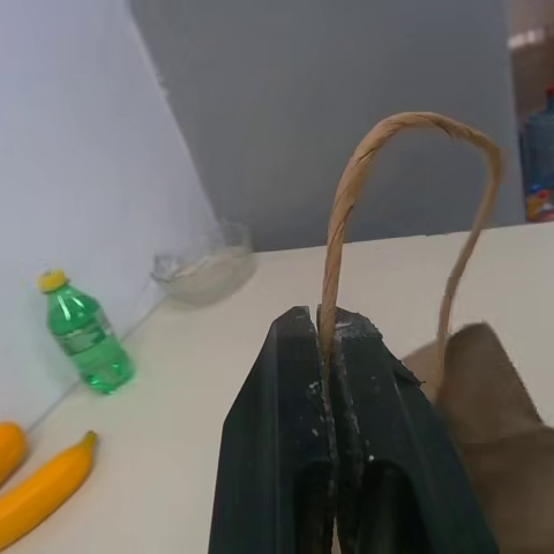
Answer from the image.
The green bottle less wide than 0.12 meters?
yes
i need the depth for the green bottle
0.52 meters
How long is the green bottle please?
0.16 meters
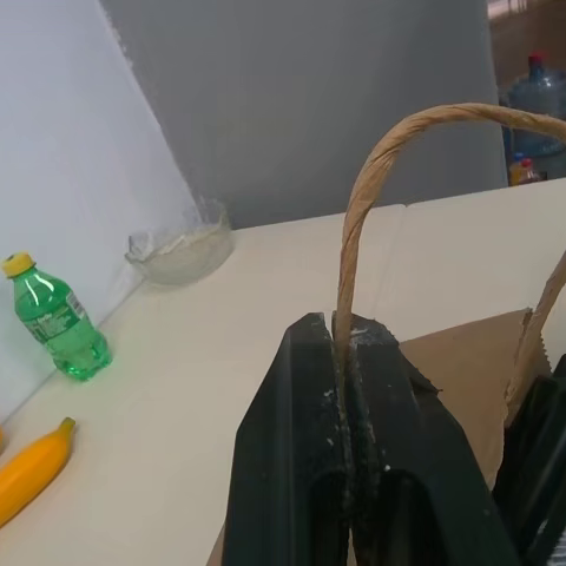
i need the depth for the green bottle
0.51 meters
